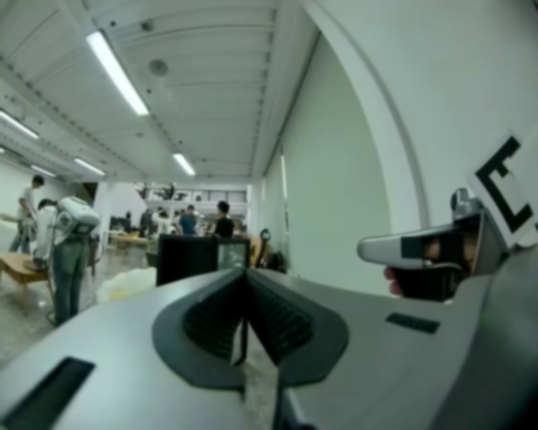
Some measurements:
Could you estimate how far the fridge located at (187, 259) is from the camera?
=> 987 mm
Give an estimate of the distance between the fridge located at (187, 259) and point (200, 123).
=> 2512 mm
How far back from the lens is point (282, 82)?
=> 1427 mm
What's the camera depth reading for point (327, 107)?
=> 1114 mm
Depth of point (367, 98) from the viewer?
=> 396 mm
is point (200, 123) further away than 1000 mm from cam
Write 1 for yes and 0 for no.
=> 1
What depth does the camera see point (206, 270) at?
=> 1007 mm
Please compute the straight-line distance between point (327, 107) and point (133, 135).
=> 3668 mm
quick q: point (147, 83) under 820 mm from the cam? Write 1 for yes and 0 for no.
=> 0
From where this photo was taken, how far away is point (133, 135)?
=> 2334 mm
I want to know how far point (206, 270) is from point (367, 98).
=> 1221 mm
